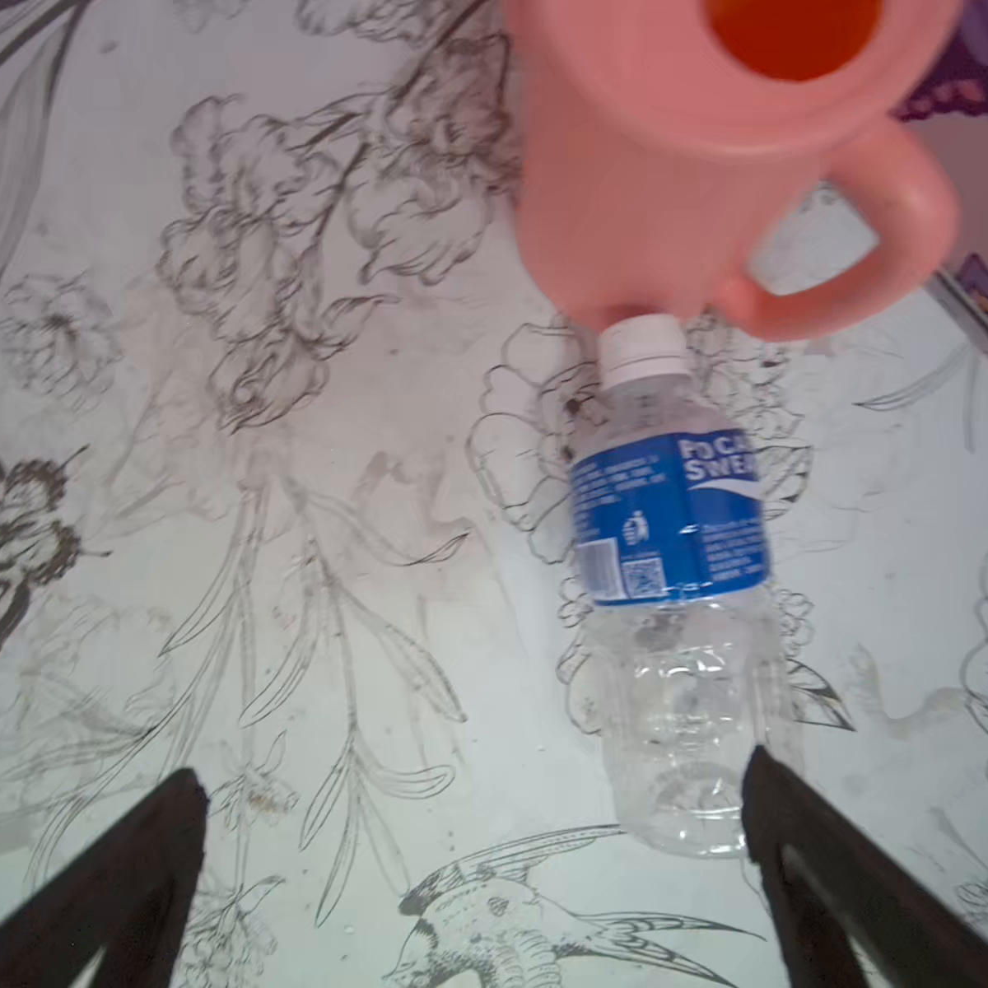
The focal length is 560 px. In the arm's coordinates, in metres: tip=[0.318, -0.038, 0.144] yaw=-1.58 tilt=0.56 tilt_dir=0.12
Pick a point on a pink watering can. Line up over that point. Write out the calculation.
Pink watering can: pixel (682, 155)
Going straight down, the gripper lands at: (506, 648)
Offset right in the image ≈ 0.043 m
Offset up in the image ≈ 0.120 m
Image right, in the arm's axes = (cos(yaw), sin(yaw)) = (cos(-1.58), sin(-1.58)) = (-0.009, -1.000)
Image up, in the arm's axes = (-sin(yaw), cos(yaw)) = (1.000, -0.009)
Move = offset right × image right + offset up × image up = 0.043 × (-0.009, -1.000) + 0.120 × (1.000, -0.009) = (0.120, -0.044) m
New position = tip + move = (0.318, -0.038) + (0.120, -0.044) = (0.438, -0.082) m
Length of the move = √(0.120² + (-0.044)²) = 0.128 m
Lined up already (within 0.02 m)? 0.128 ≥ 0.02, so no
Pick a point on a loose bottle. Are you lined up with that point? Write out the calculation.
Loose bottle: pixel (674, 547)
Going straight down, the gripper lands at: (506, 648)
Offset right in the image ≈ 0.055 m
Offset up in the image ≈ 0.040 m
Image right, in the arm's axes = (cos(yaw), sin(yaw)) = (cos(-1.58), sin(-1.58)) = (-0.009, -1.000)
Image up, in the arm's axes = (-sin(yaw), cos(yaw)) = (1.000, -0.009)
Move = offset right × image right + offset up × image up = 0.055 × (-0.009, -1.000) + 0.040 × (1.000, -0.009) = (0.040, -0.055) m
New position = tip + move = (0.318, -0.038) + (0.040, -0.055) = (0.358, -0.093) m
Length of the move = √(0.040² + (-0.055)²) = 0.068 m
Lined up (within 0.02 m)? 0.068 ≥ 0.02, so no
